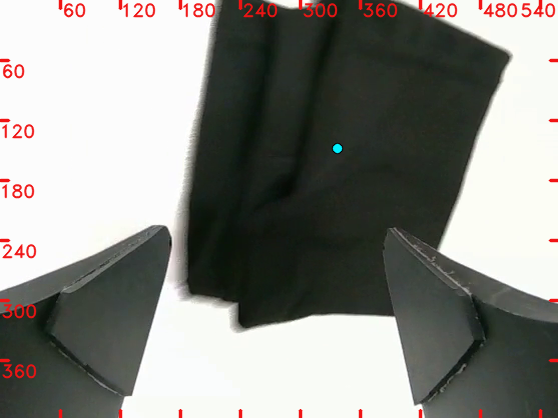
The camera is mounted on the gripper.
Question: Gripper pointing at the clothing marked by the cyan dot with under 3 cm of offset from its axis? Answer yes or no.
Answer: no

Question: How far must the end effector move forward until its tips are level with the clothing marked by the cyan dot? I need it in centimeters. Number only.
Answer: 8.3

